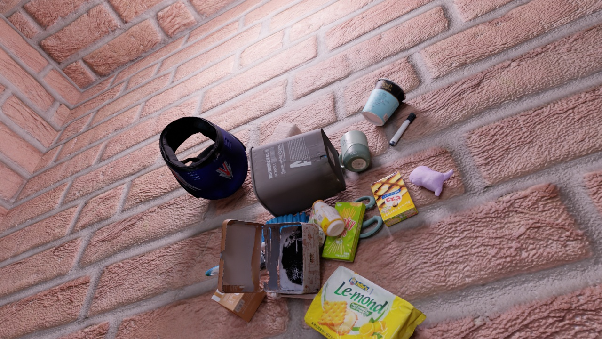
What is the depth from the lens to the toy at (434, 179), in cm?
111.4
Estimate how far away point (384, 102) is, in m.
1.301
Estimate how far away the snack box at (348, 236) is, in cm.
112.6
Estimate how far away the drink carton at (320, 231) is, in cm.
118.0
